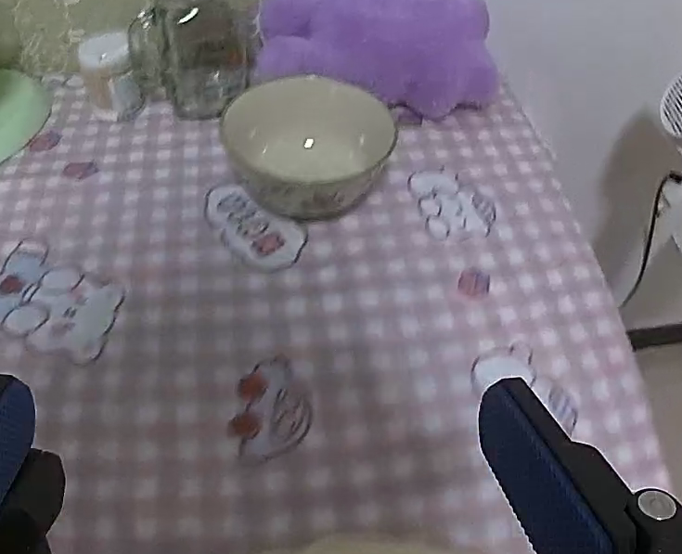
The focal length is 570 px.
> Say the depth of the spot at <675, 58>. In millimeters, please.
Roughly 616 mm
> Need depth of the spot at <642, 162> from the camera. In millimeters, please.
Roughly 754 mm
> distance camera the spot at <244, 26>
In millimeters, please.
Roughly 453 mm
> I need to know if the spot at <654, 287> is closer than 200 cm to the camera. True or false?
True
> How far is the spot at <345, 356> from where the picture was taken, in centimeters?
Roughly 36.2 cm
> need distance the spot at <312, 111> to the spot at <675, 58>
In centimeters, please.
Roughly 52.2 cm
